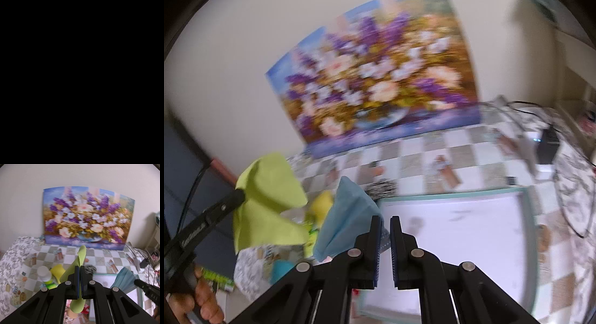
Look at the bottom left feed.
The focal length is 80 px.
How much distance separates the camera from the desk seen at (x=104, y=261)? Give it in centimetres.
Answer:
It's about 43.5 cm away.
Given 100 cm, is the surface at (x=57, y=230) nearer the camera than that? Reply YES or NO.
Answer:
YES
Work out whether the surface at (x=91, y=197) or the surface at (x=133, y=238) is the more distant one.
Answer:
I think the surface at (x=133, y=238).
Between the surface at (x=91, y=197) and the desk seen at (x=104, y=261), what's the distance? Give it in centimetres.
Answer:
Looks like 38.7 cm.
The surface at (x=103, y=257) from the surface at (x=133, y=238), distance? Give it in centimetres.
Answer:
36.8 cm or so.
